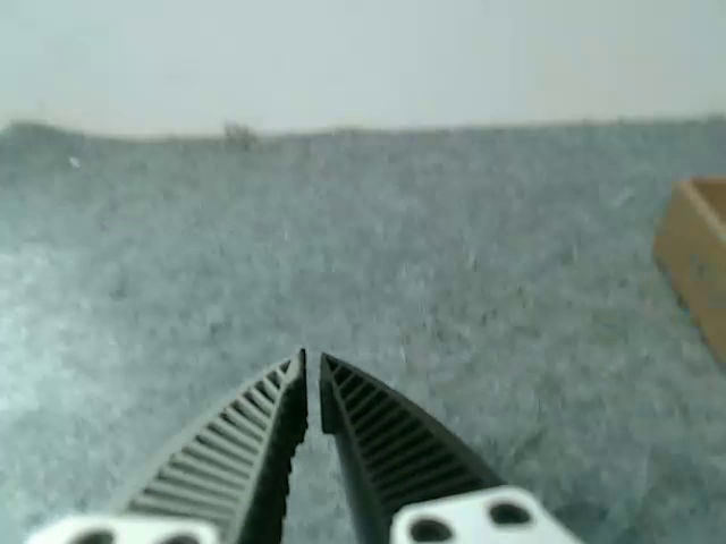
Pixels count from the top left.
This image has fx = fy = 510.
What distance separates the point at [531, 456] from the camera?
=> 8.4 inches
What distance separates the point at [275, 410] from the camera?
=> 3.9 inches
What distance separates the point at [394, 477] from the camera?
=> 3.3 inches
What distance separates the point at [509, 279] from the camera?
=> 11.3 inches
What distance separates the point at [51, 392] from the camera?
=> 10.1 inches
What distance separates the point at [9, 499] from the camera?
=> 8.6 inches
